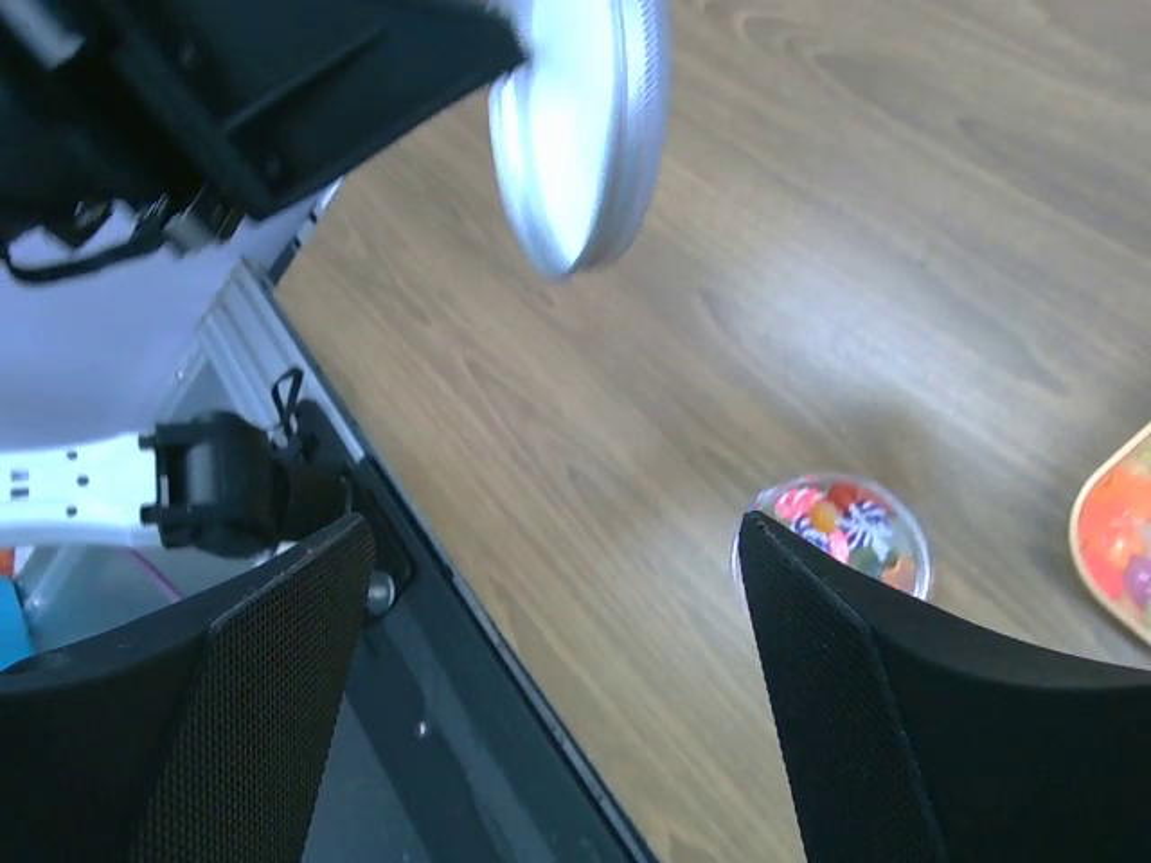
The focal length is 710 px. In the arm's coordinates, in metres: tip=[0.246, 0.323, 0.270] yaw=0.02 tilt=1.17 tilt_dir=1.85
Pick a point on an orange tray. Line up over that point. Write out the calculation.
Orange tray: pixel (1112, 504)
Spot straight below the gripper: (827, 567)
Error right in the picture ≈ 0.122 m
Error up in the picture ≈ 0.022 m
Picture right, in the arm's axes = (cos(yaw), sin(yaw)) = (cos(0.02), sin(0.02)) = (1.000, 0.020)
Picture up, in the arm's axes = (-sin(yaw), cos(yaw)) = (-0.020, 1.000)
Move = error right × picture right + error up × picture up = 0.122 × (1.000, 0.020) + 0.022 × (-0.020, 1.000) = (0.122, 0.024) m
Target = tip + move = (0.246, 0.323) + (0.122, 0.024) = (0.368, 0.347) m
Length of the move = √(0.122² + 0.024²) = 0.124 m
Lined up to begin with (within 0.02 m)? 0.124 ≥ 0.02, so no
